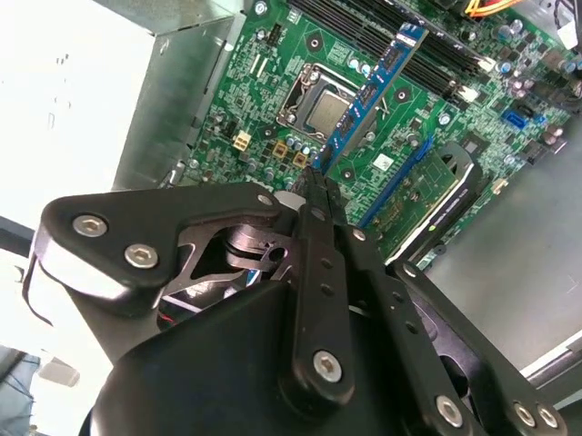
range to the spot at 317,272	3.6 inches
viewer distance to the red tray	can't see any red tray
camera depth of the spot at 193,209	3.8 inches
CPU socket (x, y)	320,112
